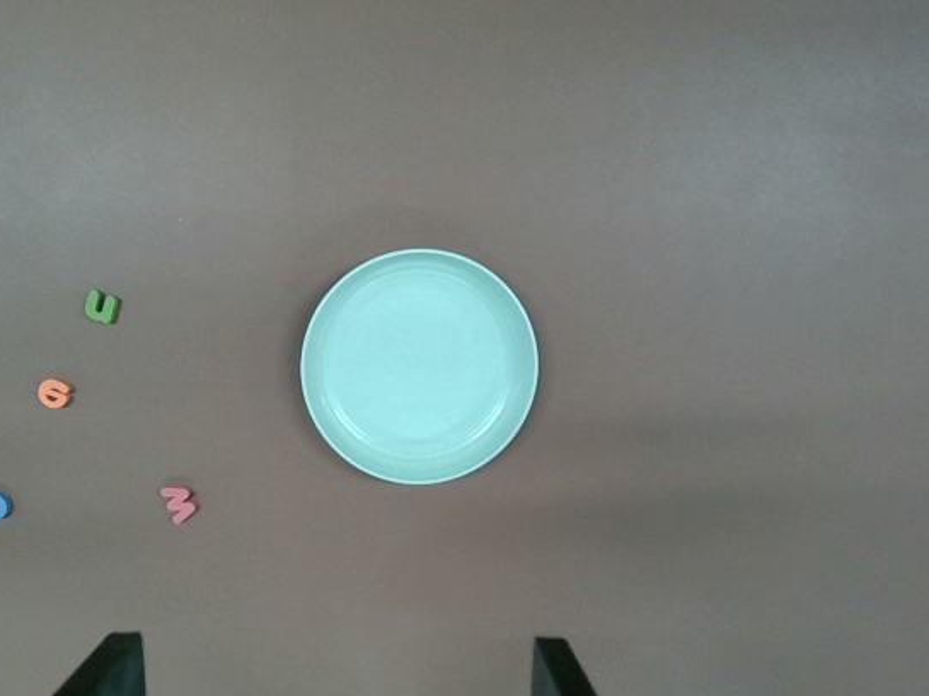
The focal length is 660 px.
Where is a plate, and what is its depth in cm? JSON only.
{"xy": [420, 357], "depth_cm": 57.0}
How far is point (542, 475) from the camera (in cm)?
59.7
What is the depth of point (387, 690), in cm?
64.5
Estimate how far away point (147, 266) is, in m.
0.557
